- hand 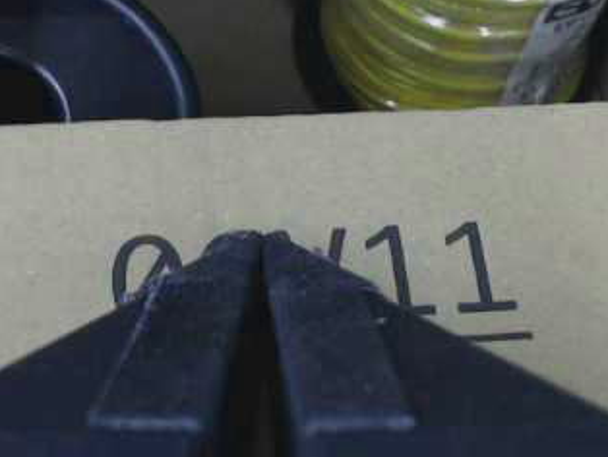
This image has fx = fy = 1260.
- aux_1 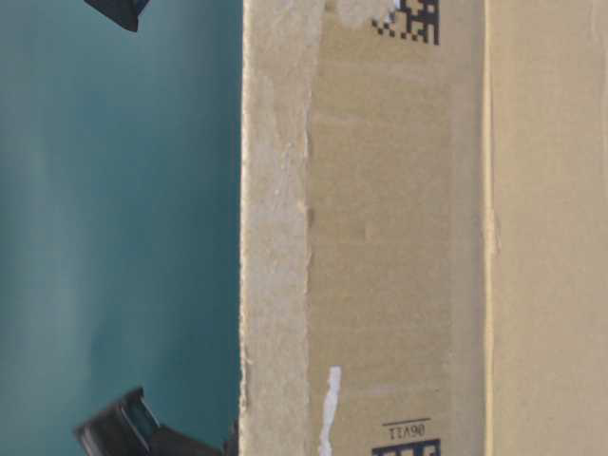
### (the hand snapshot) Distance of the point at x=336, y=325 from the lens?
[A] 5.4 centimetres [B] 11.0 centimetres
B

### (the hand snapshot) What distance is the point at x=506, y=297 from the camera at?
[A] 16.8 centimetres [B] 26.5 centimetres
A

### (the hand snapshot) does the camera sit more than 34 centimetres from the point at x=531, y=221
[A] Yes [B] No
B

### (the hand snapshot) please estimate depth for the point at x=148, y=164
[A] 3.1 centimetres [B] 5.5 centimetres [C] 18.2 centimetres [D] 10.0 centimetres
C

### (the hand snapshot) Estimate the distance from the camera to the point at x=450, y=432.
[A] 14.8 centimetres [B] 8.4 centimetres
B

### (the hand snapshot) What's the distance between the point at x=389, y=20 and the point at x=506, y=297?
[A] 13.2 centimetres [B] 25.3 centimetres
A

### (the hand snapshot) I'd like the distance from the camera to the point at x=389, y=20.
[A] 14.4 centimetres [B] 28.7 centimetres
B

